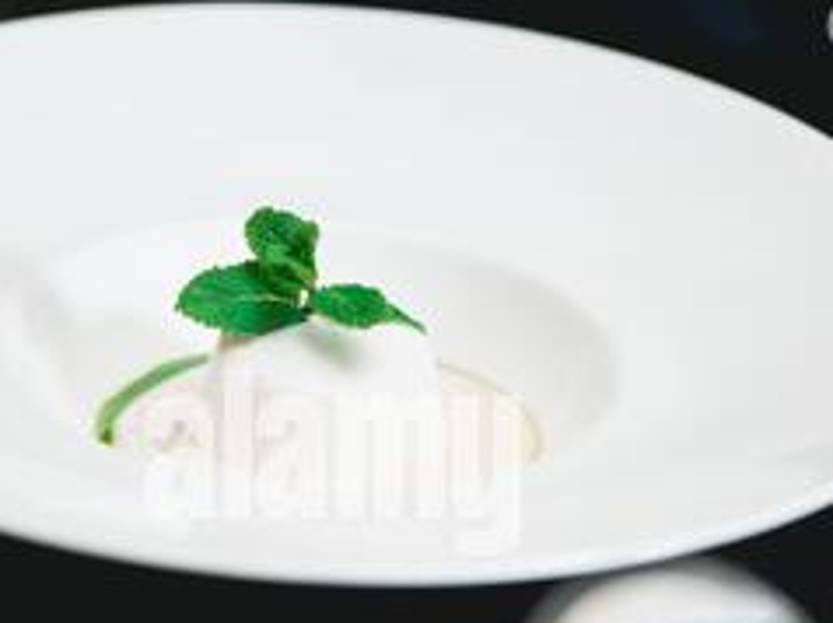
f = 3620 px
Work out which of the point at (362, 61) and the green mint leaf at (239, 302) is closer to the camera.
The green mint leaf at (239, 302).
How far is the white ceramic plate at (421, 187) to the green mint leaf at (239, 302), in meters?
0.116 meters.
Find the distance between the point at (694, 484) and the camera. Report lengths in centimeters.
71.3 centimeters.
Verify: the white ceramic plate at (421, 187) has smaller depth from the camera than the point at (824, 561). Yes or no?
No.
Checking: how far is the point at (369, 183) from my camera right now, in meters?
0.882 meters.
